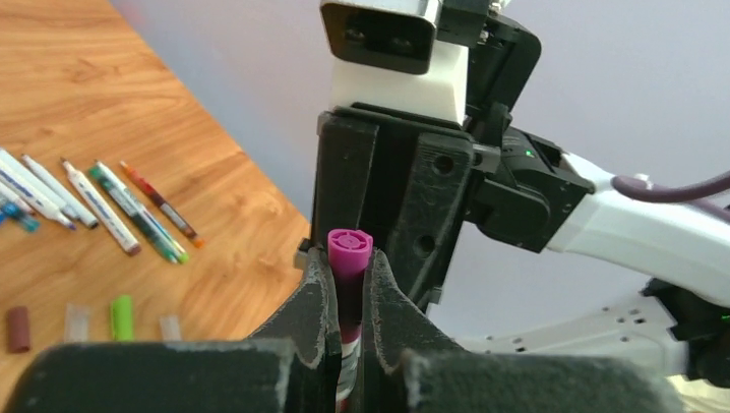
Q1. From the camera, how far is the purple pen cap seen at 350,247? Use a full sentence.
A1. From the lens, the purple pen cap seen at 350,247 is about 12 centimeters away.

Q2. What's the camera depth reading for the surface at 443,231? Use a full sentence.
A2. The surface at 443,231 lies at roughly 18 centimeters from the camera.

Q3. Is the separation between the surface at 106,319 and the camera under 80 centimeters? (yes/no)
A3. Yes.

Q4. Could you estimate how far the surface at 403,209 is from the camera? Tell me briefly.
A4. The depth at the surface at 403,209 is 18 centimeters.

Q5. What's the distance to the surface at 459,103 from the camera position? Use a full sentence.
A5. The surface at 459,103 has a depth from the camera of 19 centimeters.

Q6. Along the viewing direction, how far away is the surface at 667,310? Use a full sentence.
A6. The z-distance from the camera to the surface at 667,310 is 38 centimeters.

